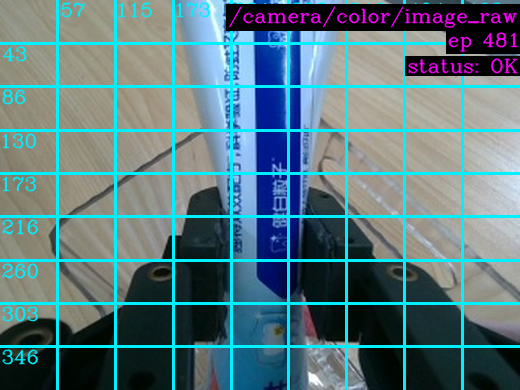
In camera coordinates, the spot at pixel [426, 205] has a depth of 24.1cm.
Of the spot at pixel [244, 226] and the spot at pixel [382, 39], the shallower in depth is the spot at pixel [244, 226].
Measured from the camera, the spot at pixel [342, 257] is 7.5cm away.
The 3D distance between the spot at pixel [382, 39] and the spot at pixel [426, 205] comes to 17.5cm.
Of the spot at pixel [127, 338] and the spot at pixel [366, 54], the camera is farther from the spot at pixel [366, 54].
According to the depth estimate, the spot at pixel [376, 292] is 6.9cm from the camera.
